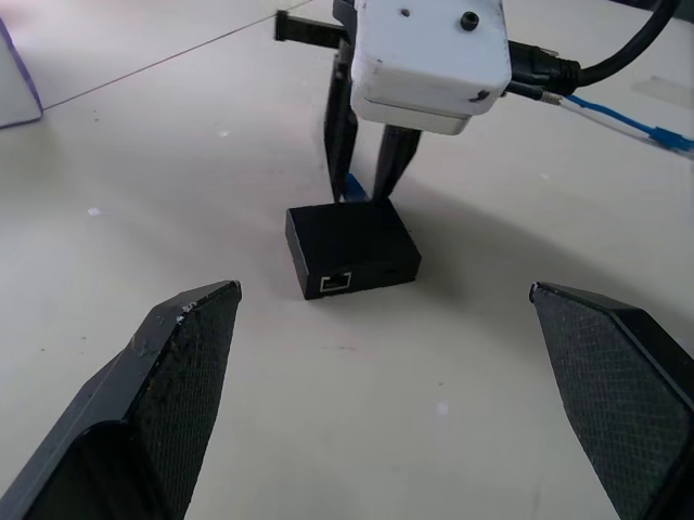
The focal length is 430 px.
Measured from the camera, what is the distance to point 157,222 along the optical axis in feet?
0.705

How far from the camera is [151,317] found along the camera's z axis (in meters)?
0.074

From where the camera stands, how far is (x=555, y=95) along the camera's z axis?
0.155 metres

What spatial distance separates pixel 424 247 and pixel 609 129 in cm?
22.7

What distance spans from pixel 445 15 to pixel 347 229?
10.3cm

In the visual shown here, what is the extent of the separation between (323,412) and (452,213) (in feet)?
0.460

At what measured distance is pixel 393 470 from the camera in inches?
5.57

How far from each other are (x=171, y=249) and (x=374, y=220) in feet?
0.322

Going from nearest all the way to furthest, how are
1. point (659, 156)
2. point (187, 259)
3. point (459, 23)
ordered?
point (459, 23) → point (187, 259) → point (659, 156)

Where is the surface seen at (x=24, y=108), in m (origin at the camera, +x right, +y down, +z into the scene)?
(-0.198, -0.094, 0.259)

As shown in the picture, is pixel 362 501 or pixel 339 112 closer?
pixel 362 501

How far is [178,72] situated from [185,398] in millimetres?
318

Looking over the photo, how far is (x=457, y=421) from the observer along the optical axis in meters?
0.156

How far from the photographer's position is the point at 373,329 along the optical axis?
0.185 m

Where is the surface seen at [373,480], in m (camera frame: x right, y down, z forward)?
(0.008, 0.070, 0.138)

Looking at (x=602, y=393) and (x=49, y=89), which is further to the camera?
(x=49, y=89)

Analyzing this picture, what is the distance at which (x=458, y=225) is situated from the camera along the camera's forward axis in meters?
0.238

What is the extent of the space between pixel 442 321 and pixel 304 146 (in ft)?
0.480

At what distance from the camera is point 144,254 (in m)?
0.199

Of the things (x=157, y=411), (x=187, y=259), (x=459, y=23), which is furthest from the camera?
(x=187, y=259)

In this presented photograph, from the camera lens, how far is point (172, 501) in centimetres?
6.6

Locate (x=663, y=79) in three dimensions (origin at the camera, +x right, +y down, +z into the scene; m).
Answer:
(0.314, -0.183, 0.422)
